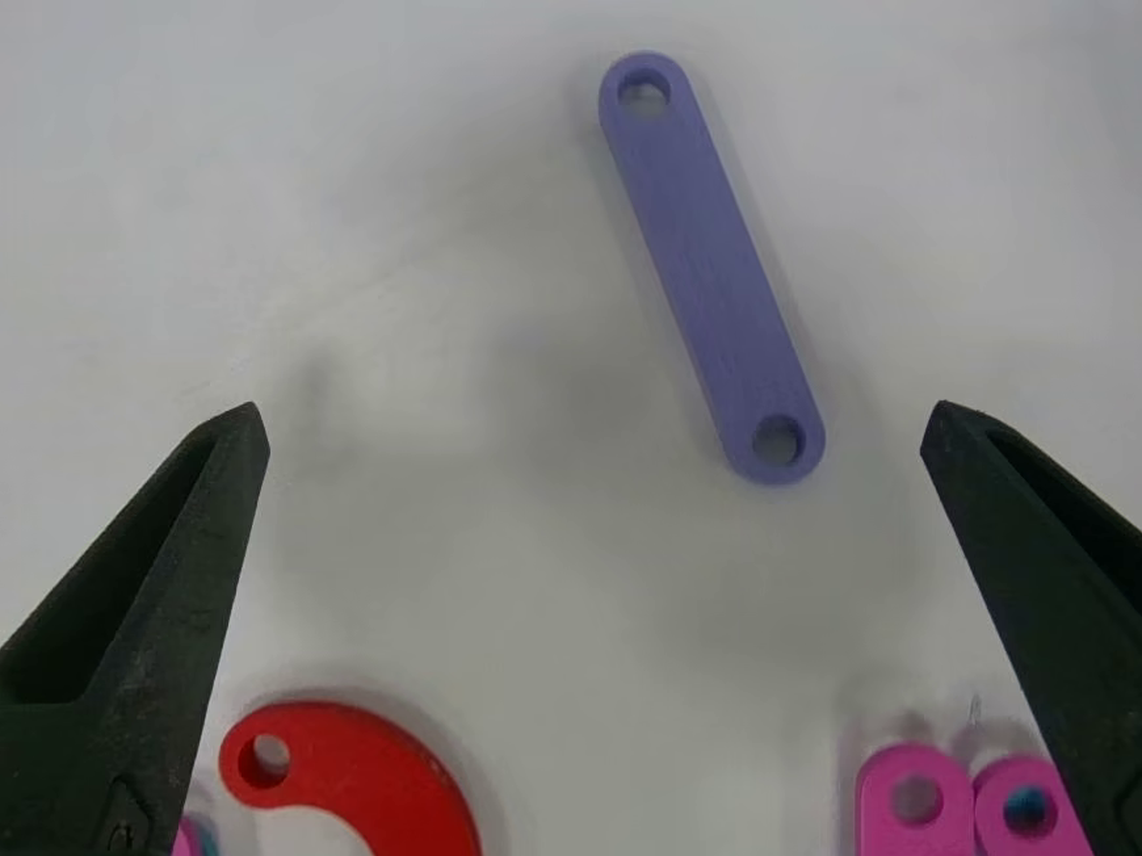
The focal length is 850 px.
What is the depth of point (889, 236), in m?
0.166
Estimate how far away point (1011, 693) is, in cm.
16.1
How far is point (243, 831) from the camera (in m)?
0.166
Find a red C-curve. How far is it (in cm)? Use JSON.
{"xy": [362, 822], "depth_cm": 15.8}
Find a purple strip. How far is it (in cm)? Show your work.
Location: (709, 265)
Edge pixels: (628, 55), (791, 483)
Apparent size = √((791 − 628)² + (483 − 55)²) = 458 px
Physical size ≈ 8.8 cm
Depth = focal length × physical size / apparent size = 850 × 8.8 / 458 = 16.3 cm
